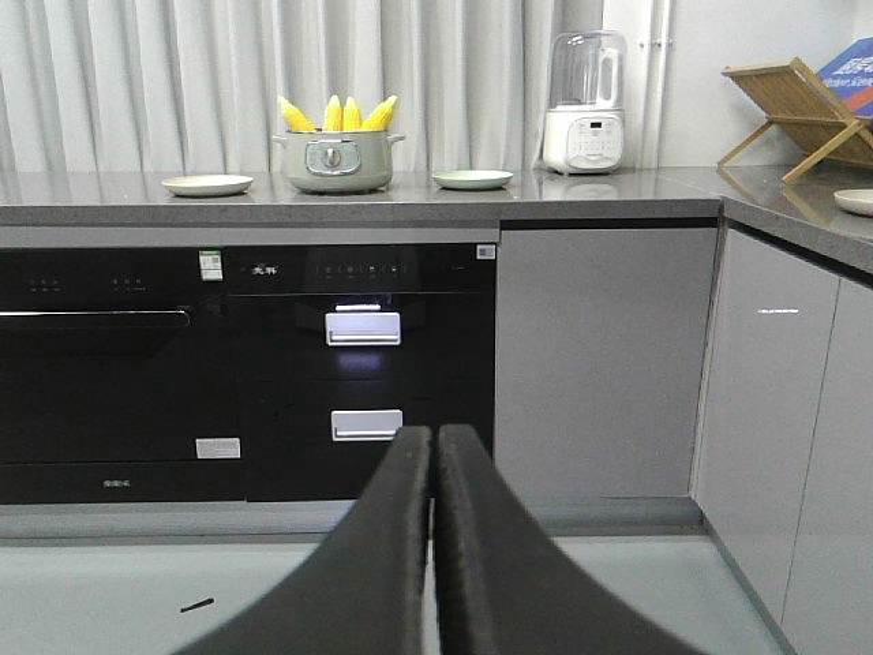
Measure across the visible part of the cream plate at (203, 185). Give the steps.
True span ≈ 17.5 cm
Endpoints: (164, 185), (248, 185)
Apparent span = 248 - 164 = 84 px
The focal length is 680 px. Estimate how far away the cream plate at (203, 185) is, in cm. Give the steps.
Distance from the camera = focal length * true span / apparent span = 680 * 17.5 / 84 = 141.7 cm
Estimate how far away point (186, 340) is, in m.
1.469
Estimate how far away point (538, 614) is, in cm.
6.5
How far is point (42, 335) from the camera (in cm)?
145.3
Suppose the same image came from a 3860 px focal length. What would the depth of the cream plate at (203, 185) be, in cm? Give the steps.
Distance from the camera = focal length * true span / apparent span = 3860 * 17.5 / 84 = 804.2 cm
